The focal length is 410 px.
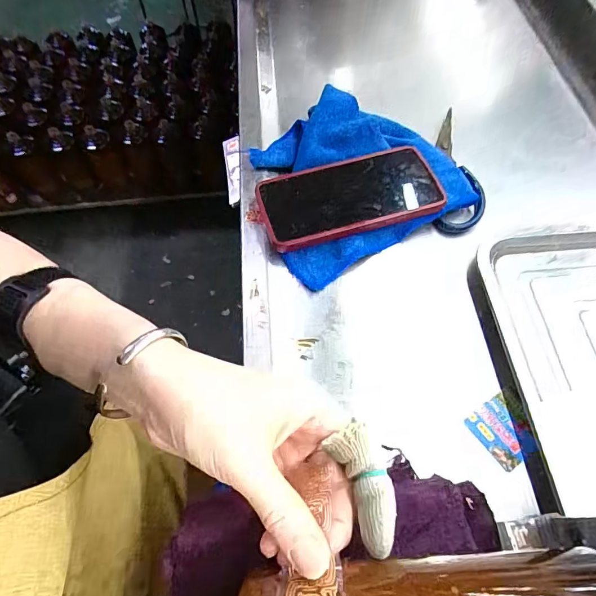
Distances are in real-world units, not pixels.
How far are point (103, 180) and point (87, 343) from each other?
111.9cm

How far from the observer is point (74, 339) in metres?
0.24

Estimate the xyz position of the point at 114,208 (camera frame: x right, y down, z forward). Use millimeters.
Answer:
(-526, -256, 1184)

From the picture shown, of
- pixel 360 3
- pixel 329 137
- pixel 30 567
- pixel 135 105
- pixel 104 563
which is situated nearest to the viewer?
pixel 30 567

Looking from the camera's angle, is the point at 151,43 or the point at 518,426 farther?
the point at 151,43

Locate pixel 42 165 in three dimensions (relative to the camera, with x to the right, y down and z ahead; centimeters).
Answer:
(-70.1, -36.3, 113.3)

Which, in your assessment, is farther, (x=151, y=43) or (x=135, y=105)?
(x=151, y=43)

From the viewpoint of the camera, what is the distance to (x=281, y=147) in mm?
427

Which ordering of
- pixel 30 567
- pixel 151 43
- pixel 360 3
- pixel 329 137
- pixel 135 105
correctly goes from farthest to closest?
1. pixel 151 43
2. pixel 135 105
3. pixel 360 3
4. pixel 329 137
5. pixel 30 567

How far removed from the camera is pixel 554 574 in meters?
0.17

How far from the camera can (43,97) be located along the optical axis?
3.707 feet

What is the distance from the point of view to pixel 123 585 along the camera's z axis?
29.2 centimetres

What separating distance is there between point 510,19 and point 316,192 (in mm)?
839

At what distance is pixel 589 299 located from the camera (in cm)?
36.3

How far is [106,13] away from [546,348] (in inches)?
87.13

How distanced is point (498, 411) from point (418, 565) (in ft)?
0.54

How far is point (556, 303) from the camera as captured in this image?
36.1 cm

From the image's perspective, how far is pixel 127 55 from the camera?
1.24 meters

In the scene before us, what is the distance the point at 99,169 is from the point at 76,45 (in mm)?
389

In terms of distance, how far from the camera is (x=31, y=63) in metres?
1.18

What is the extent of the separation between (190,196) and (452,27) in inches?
31.15

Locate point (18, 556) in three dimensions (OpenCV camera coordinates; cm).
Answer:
(-10.9, 10.1, 16.1)

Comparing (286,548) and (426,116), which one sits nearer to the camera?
(286,548)
